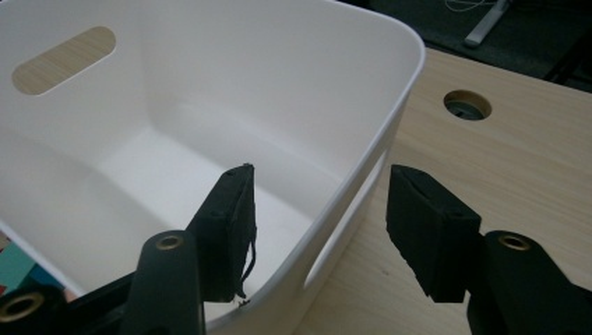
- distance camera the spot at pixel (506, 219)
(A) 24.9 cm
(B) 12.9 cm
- A
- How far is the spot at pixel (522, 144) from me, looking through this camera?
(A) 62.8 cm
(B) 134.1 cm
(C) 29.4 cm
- C
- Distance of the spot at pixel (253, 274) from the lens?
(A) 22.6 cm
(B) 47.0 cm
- A
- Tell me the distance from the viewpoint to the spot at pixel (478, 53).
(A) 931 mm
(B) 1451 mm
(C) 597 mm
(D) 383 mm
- B
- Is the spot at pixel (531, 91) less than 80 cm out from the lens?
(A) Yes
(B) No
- A
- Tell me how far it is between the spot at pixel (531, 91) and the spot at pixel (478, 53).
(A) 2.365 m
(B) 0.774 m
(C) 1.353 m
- C
